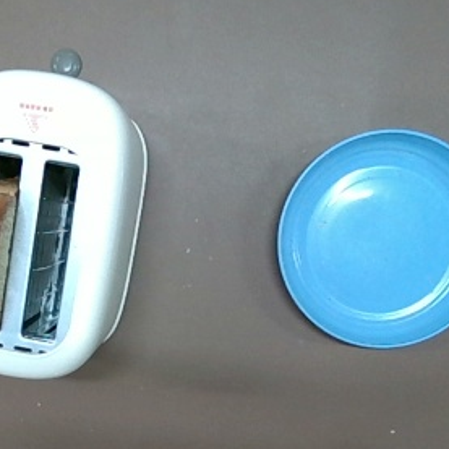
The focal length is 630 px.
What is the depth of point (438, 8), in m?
0.56
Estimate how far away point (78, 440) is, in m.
0.64
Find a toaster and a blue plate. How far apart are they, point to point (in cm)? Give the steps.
Toaster: at (42, 140), depth ≈ 44.2 cm
Blue plate: at (389, 226), depth ≈ 58.5 cm
Gap in the image plane ≈ 30.2 cm
Depth gap = 58.5 − 44.2 = 14.3 cm
Distance = √(gap in the image plane² + depth gap²) = √(30.2² + 14.3²) = 33.4 cm
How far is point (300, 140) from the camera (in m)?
0.59
